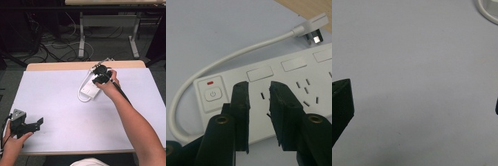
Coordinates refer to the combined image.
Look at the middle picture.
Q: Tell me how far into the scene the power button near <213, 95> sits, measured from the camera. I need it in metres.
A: Around 0.175 metres.
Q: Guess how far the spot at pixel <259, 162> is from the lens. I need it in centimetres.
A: Around 17.6 centimetres.
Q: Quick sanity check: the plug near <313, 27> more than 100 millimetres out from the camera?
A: Yes.
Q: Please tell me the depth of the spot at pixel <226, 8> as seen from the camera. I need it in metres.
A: Around 0.257 metres.
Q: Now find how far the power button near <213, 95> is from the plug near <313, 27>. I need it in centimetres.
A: Around 15.3 centimetres.
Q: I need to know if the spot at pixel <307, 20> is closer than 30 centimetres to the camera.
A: Yes.
